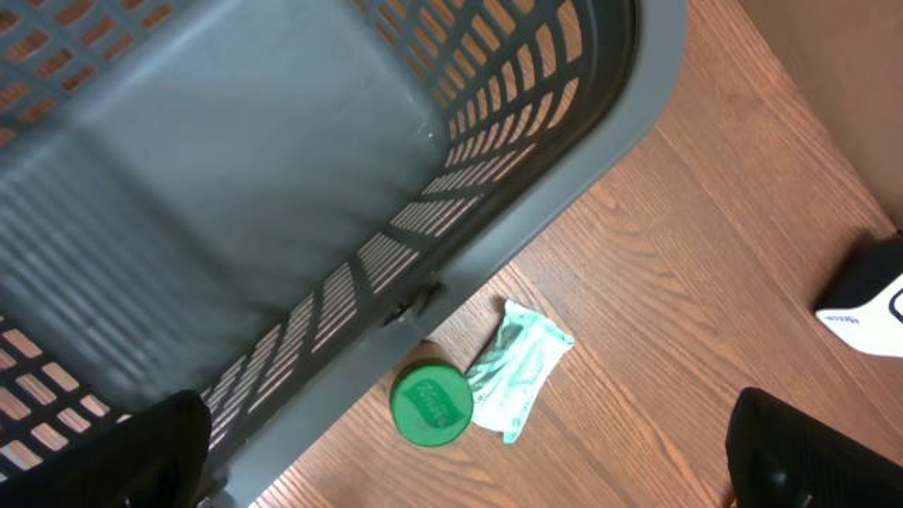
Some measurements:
<question>Is the 2 in opening of the gripper wide enough for the jar? Answer in JSON.</question>
<answer>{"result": false}</answer>
<question>would the basket at (x=566, y=184) travel farther from the camera or closer to it on its way to the jar? Answer in JSON.</question>
<answer>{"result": "farther"}</answer>
<question>hey, in this photo is the basket at (x=566, y=184) on the left or right side of the jar? Answer in JSON.</question>
<answer>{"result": "right"}</answer>
<question>To reach the basket at (x=566, y=184) in this image, which way should the jar go vertically? Answer in JSON.</question>
<answer>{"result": "up"}</answer>
